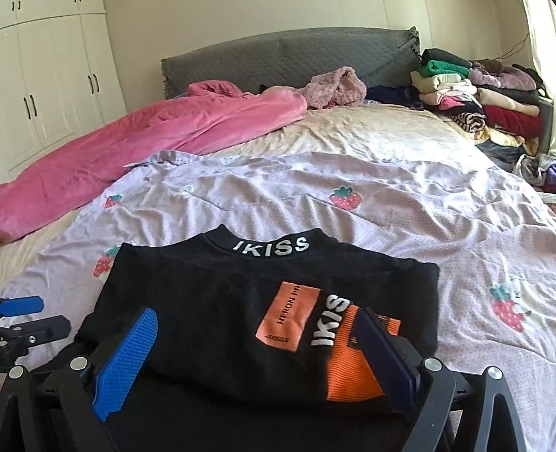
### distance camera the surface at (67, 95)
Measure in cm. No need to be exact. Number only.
150

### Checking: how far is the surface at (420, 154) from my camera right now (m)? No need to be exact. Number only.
0.63

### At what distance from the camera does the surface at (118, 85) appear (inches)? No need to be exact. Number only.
83

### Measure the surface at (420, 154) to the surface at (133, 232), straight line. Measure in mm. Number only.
731

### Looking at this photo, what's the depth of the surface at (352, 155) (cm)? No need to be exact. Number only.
63

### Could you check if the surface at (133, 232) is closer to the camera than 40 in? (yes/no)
yes

